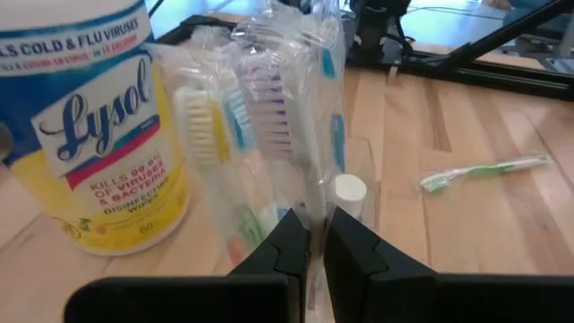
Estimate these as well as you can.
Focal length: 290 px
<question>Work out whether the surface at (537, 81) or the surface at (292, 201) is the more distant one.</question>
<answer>the surface at (537, 81)</answer>
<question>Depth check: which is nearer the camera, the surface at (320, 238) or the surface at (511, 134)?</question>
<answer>the surface at (320, 238)</answer>
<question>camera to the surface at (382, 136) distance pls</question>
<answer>38.9 centimeters</answer>
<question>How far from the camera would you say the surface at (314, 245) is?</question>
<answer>9.4 centimeters</answer>
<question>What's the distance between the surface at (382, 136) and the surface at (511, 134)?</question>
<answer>19.5 centimeters</answer>
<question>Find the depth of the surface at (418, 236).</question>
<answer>27.5 centimeters</answer>
